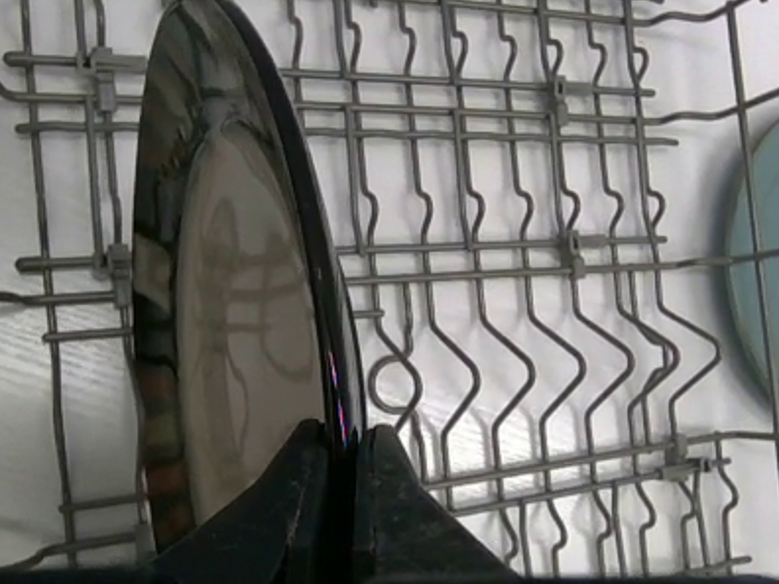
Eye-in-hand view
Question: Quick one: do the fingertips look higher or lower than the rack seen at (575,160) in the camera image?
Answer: lower

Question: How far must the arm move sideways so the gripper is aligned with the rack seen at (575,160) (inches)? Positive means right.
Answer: +4.4

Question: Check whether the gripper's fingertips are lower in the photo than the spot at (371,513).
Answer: no

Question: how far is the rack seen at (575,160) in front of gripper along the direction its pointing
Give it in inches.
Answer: 10.3

